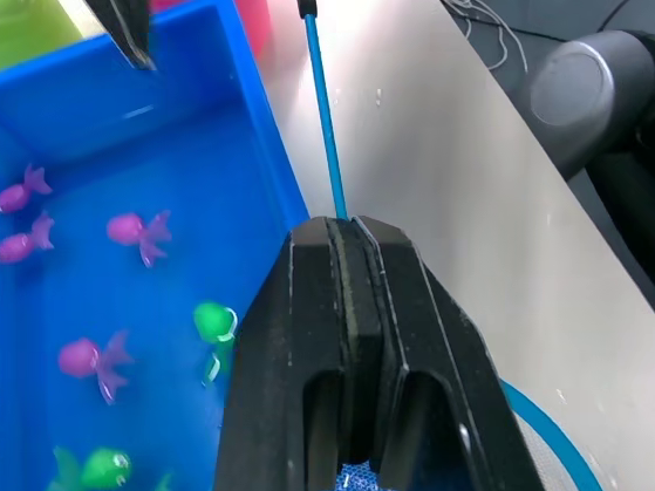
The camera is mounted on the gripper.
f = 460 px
larger camera distance pixel (x=421, y=58) or pixel (x=554, y=225): Pixel (x=421, y=58)
nearer item, pixel (x=192, y=264) vs pixel (x=608, y=113): Pixel (x=192, y=264)
pixel (x=402, y=135) depth: 30.9 cm
pixel (x=444, y=50) observed depth: 34.3 cm
pixel (x=394, y=142) camera depth: 30.6 cm
